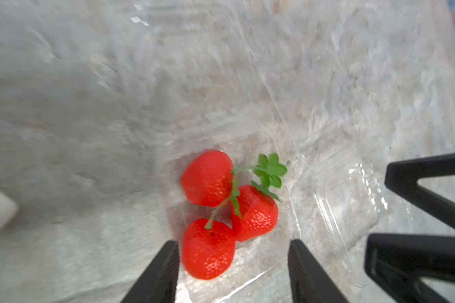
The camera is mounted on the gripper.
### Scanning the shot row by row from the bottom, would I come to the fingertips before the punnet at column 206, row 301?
No.

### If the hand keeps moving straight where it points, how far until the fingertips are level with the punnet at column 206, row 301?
Close to 3.6cm.

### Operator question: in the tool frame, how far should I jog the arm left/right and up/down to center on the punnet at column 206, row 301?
It's 2.2cm left and 11.1cm down.

